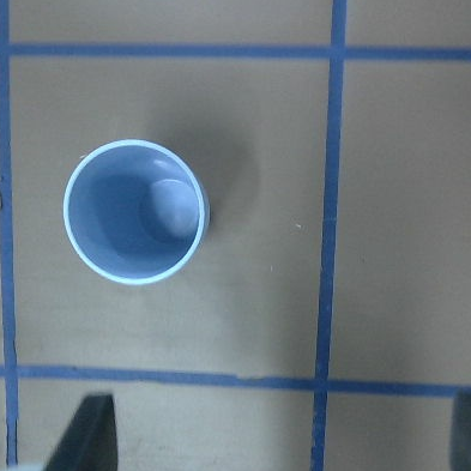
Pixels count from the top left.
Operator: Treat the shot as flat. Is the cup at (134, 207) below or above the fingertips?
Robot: above
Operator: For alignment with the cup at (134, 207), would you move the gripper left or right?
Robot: left
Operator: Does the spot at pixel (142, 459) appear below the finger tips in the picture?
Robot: yes
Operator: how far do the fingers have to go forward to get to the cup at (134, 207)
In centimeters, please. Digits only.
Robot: 25.5
